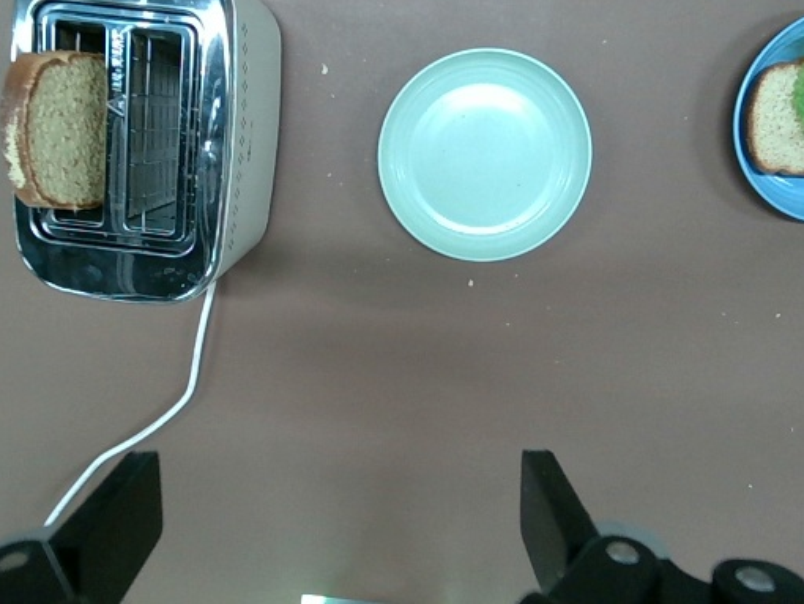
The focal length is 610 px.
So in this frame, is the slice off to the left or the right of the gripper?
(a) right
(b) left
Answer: b
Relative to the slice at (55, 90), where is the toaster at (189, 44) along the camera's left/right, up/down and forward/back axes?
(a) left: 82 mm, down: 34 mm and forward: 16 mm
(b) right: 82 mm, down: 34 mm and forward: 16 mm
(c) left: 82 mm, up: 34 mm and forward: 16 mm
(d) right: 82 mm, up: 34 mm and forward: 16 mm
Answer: d
